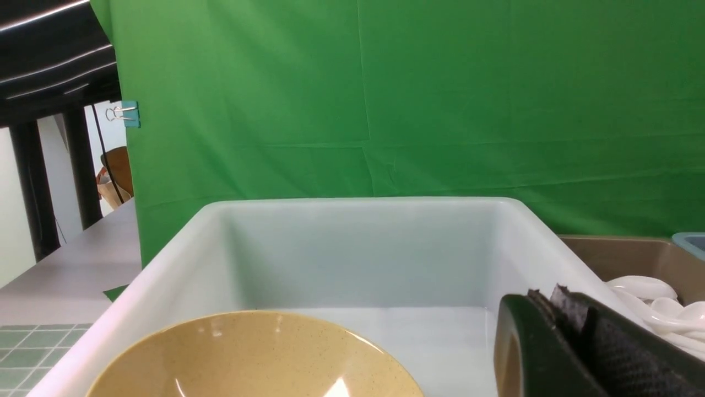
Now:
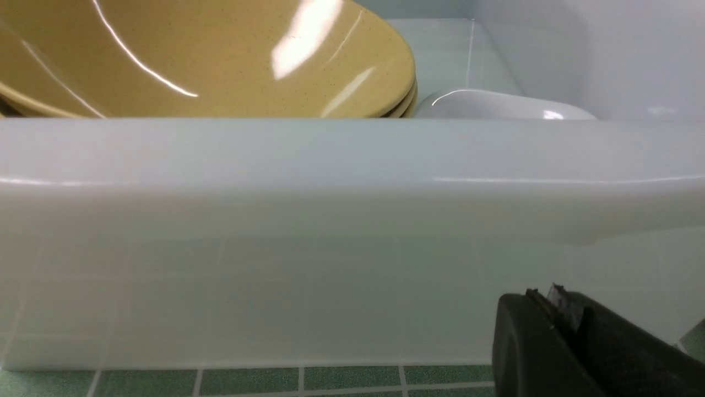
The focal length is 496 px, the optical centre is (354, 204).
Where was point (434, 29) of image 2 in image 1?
[451, 319]
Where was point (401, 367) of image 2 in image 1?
out of view
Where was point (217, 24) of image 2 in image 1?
[268, 366]
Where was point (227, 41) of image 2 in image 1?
[275, 381]
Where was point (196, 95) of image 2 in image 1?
out of view
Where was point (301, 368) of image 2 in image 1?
out of view
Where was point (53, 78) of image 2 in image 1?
out of view
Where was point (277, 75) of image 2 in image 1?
out of view
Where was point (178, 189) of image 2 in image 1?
out of view
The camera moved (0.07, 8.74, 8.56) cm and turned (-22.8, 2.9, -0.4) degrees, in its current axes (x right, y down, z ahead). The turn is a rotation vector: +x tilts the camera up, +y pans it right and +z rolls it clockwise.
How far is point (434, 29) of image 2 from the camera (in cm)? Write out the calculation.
Same point in image 1: (451, 319)
Lens distortion: small
Corrected for the turn = (451, 319) rotated by (22.8, -2.9, 0.4) degrees = (424, 119)
Shift in y = 119 - 29 = 90 px
Pixels from centre = 119 - 204 = -85 px
Depth = (focal length * move down - pixels from centre * move ahead) / shift = (496 * 8.74 - (-85) * 8.56) / 90 = (4335.04 - (-727.6)) / 90 = 5062.64 / 90 = 56.3 cm
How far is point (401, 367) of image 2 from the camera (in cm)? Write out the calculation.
Same point in image 1: out of view, so can't triangulate
Depth by eye ~ 23.3 cm
